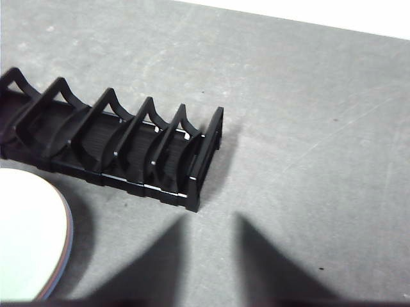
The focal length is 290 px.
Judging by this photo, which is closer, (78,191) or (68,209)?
(68,209)

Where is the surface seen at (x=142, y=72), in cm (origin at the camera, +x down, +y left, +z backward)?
(-14.8, 12.6, -53.5)

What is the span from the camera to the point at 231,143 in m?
0.442

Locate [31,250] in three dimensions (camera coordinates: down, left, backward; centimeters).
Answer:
(11.2, 20.3, -32.9)

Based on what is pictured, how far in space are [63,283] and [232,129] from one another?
302 mm

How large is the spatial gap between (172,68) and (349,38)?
0.384 metres

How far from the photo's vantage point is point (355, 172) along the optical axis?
414 mm

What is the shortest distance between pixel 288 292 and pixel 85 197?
1.193 ft

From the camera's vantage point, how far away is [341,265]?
33.6 cm

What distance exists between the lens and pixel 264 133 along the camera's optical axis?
0.454 metres

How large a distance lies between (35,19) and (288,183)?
0.639 metres

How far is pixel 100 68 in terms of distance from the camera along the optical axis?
53.7 centimetres

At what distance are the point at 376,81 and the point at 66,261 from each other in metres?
0.570

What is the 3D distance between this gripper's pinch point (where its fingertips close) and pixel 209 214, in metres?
0.253

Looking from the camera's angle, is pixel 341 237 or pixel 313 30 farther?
pixel 313 30

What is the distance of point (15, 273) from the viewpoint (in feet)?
1.032

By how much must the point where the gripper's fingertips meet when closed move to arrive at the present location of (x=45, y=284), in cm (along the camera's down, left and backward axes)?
(10.2, 16.4, -16.5)

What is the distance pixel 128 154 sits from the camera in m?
0.385

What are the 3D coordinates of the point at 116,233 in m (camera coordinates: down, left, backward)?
(0.099, 0.114, -0.354)

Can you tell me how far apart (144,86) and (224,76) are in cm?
14.8

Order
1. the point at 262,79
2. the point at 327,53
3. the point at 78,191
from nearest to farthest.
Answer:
the point at 78,191 → the point at 262,79 → the point at 327,53

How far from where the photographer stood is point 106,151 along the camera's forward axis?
0.392 meters

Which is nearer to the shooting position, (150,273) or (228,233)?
(150,273)

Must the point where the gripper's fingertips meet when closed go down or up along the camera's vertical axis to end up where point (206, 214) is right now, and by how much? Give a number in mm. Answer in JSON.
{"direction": "down", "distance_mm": 50}

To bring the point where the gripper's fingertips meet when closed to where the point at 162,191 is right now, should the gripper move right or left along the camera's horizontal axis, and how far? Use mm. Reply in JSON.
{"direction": "left", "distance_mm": 61}

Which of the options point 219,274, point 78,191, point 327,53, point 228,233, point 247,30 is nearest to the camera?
point 219,274

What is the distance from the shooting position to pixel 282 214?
37.3 cm
